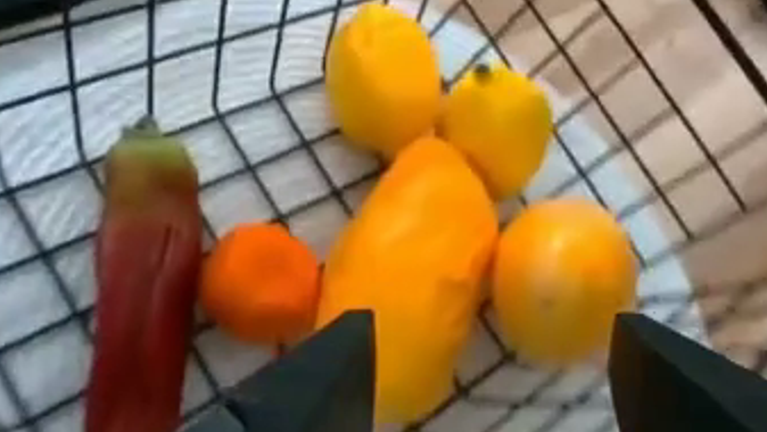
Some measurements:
Is the orange @ (565, 278) narrow enough to grasp if the fingers open to 30mm? -> no
If the robot picked up the orange @ (565, 278), would it need to carry it left or right to reach the mango? -> left
To get the red chili over to the mango, would it have to go right or left in the image? -> right
